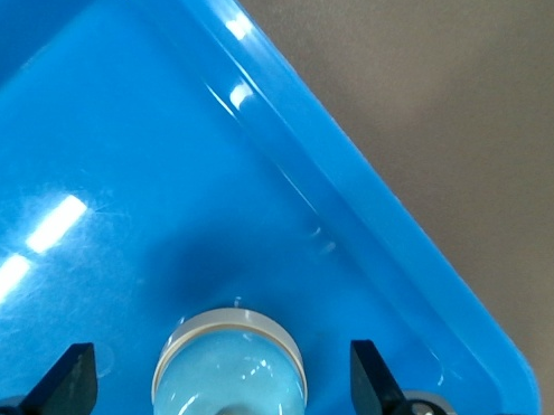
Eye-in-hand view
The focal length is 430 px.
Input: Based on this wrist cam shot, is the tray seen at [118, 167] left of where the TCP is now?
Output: Yes.
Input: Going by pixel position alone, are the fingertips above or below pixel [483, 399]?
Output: Above.
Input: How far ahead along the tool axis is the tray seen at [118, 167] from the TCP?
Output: Approx. 0.022 metres.
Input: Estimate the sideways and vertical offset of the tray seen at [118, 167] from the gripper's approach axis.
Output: Left 0.043 metres and up 0.068 metres.
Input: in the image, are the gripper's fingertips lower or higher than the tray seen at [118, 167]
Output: Lower.
